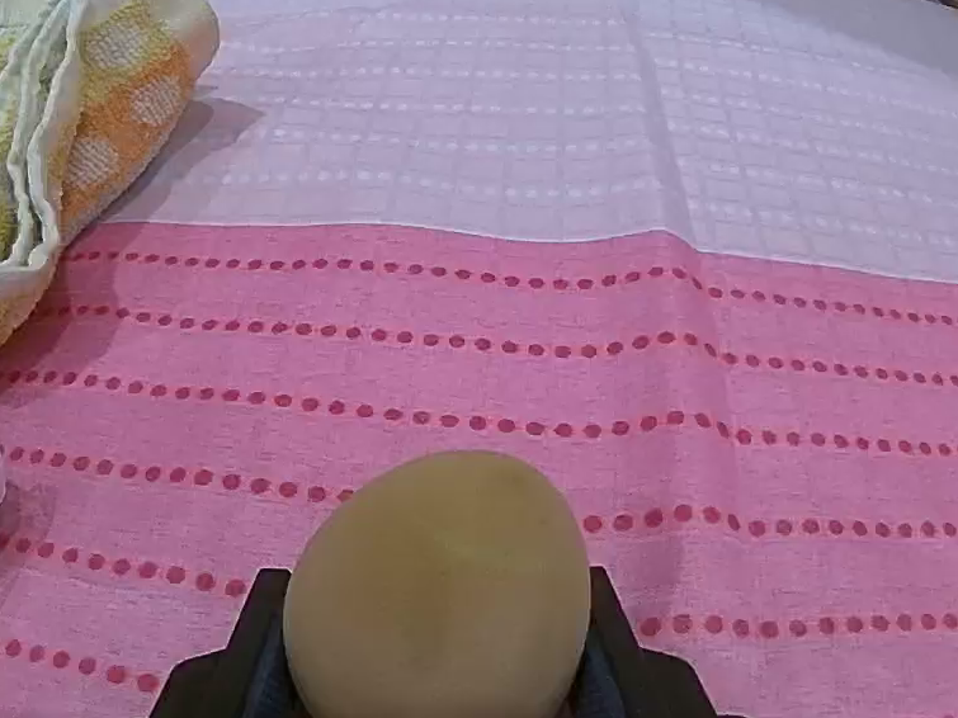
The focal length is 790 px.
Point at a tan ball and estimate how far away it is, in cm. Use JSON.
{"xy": [437, 607], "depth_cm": 9.0}
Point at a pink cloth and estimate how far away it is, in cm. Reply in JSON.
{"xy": [952, 469], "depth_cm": 14.0}
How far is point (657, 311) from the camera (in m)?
0.17
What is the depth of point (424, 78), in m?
0.23
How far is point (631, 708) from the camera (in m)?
0.08
